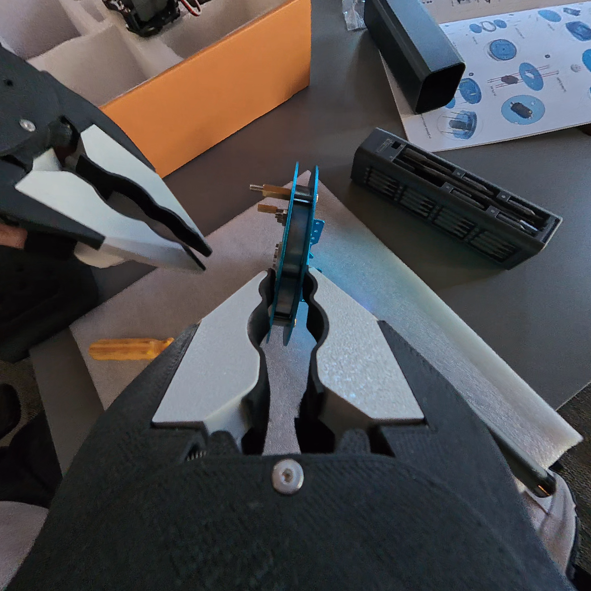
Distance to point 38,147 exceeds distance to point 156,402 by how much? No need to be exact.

3 inches, approximately.

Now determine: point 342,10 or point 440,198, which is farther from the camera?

Point 342,10.

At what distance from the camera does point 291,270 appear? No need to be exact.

Approximately 5 inches.

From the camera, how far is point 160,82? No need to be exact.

Somewhere near 9 inches.

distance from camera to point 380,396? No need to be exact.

Roughly 3 inches from the viewpoint.

